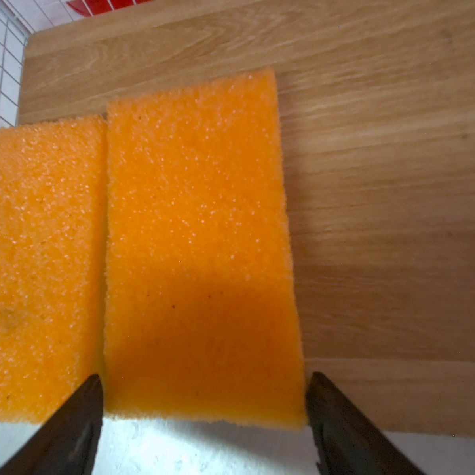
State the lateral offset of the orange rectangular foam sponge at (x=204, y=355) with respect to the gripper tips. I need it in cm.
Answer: 0.2 centimetres right
